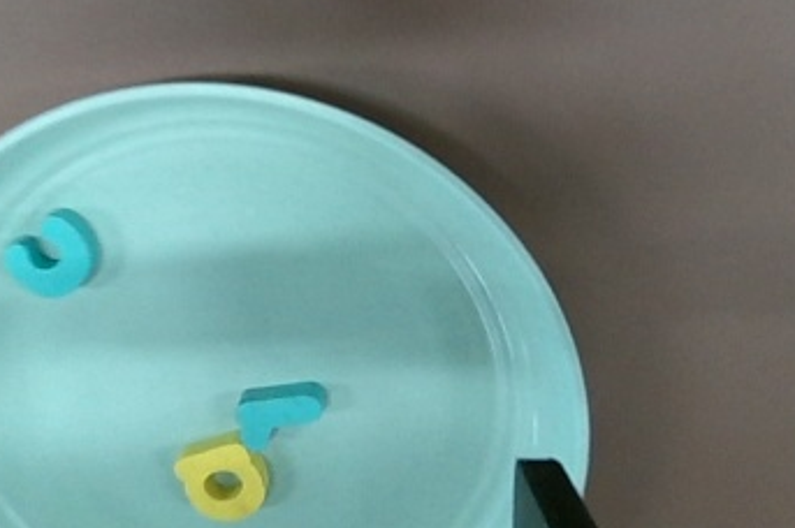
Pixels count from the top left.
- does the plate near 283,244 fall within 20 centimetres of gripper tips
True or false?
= true
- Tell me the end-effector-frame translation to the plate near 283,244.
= 0.3 centimetres to the right, 2.6 centimetres up, 8.4 centimetres forward
